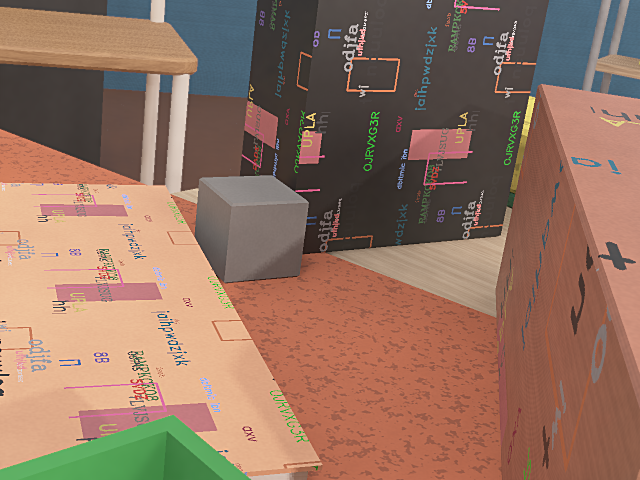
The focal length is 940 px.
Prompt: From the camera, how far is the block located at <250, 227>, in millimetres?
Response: 266 mm

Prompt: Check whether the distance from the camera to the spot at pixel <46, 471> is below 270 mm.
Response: yep

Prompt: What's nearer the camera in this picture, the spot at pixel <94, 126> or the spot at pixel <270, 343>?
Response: the spot at pixel <270, 343>

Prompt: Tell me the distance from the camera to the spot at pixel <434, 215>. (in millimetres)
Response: 319 mm

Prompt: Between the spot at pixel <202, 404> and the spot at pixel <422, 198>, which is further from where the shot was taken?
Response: the spot at pixel <422, 198>

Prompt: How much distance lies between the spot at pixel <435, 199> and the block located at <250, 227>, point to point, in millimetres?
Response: 78 mm

